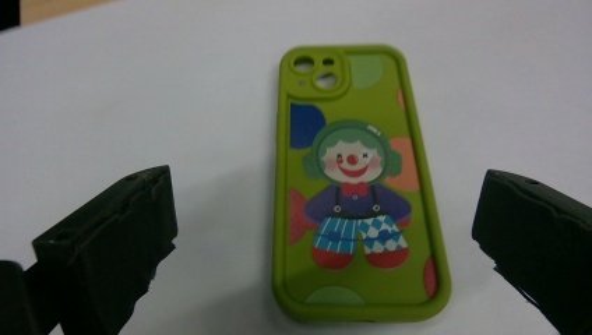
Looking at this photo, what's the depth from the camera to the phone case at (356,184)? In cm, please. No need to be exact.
Approximately 15 centimeters.
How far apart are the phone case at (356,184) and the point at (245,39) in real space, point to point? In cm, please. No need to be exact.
Approximately 13 centimeters.
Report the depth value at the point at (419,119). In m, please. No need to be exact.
Maybe 0.17 meters.
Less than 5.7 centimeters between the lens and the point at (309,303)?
No
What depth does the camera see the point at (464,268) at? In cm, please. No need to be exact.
Close to 14 centimeters.
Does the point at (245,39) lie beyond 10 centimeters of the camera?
Yes
